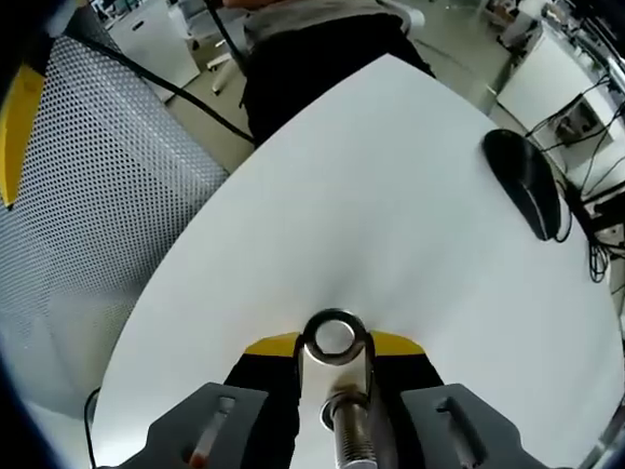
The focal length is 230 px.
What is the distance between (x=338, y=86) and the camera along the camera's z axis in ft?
0.58

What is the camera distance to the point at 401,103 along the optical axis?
16.8 centimetres

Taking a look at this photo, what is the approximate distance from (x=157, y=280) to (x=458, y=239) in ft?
0.75

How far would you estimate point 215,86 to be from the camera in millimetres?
1172

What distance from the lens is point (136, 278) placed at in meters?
0.17

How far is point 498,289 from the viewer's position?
5.00 inches

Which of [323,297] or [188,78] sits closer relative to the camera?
[323,297]

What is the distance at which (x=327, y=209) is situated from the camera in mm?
149

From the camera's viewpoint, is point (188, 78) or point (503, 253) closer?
point (503, 253)

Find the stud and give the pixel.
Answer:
[350,438]

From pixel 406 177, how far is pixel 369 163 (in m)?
0.03

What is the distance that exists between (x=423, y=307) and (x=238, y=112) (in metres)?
1.36

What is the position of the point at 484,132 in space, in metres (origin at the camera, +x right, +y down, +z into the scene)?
(0.163, -0.099, 0.157)

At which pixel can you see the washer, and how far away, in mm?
[334, 336], 130 mm

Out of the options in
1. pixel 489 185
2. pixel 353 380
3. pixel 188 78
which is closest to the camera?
pixel 353 380

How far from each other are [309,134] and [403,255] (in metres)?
0.11

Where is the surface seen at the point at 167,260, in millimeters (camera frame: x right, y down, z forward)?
(-112, 20, 150)

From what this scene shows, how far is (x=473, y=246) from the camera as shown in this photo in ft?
0.45

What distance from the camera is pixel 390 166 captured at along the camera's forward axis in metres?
0.15
